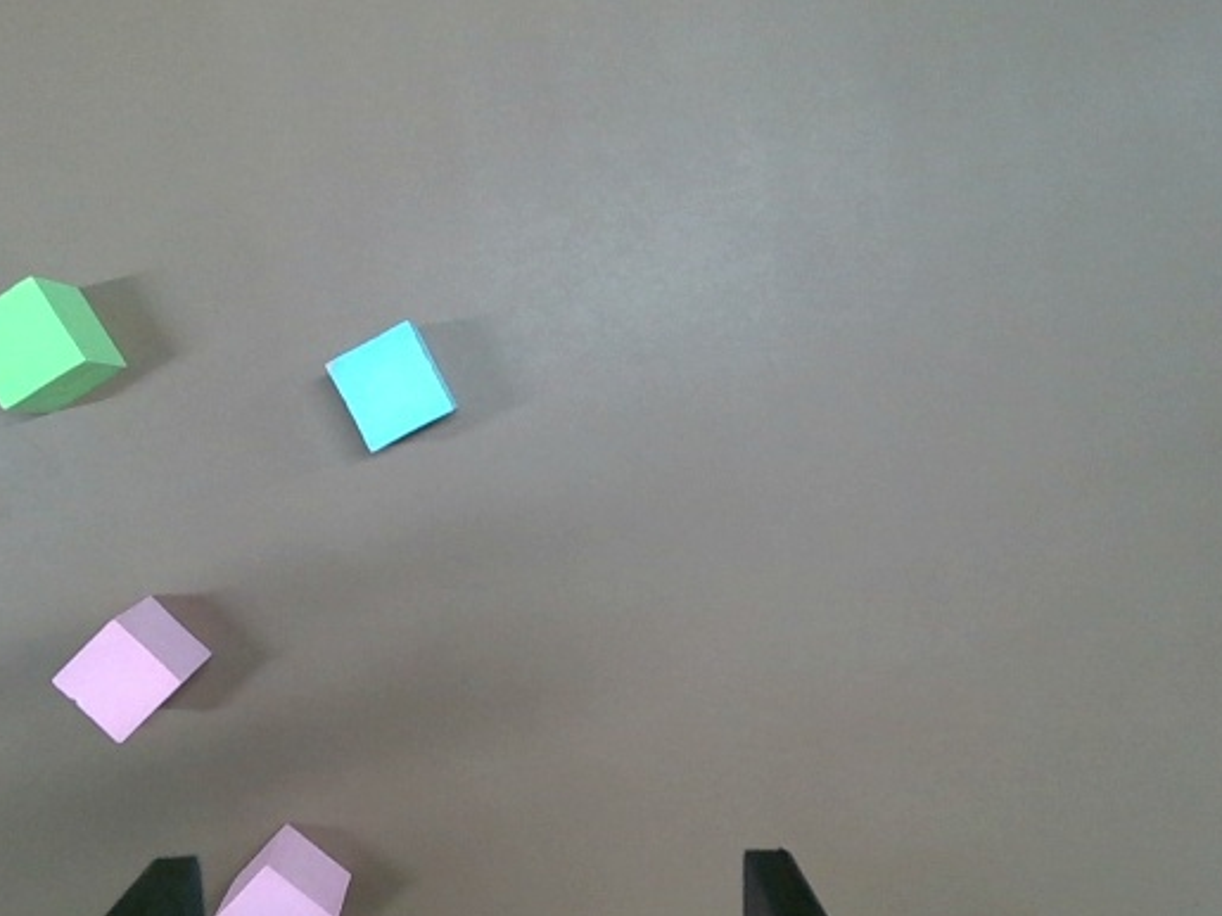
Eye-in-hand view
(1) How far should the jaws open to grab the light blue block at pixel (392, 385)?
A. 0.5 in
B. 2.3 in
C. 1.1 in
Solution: B. 2.3 in
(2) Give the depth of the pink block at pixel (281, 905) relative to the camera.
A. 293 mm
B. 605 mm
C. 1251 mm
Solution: B. 605 mm
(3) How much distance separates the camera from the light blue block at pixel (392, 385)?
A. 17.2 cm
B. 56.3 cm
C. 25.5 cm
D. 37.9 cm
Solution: B. 56.3 cm
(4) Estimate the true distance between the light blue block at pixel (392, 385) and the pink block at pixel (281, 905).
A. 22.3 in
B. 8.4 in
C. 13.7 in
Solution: C. 13.7 in
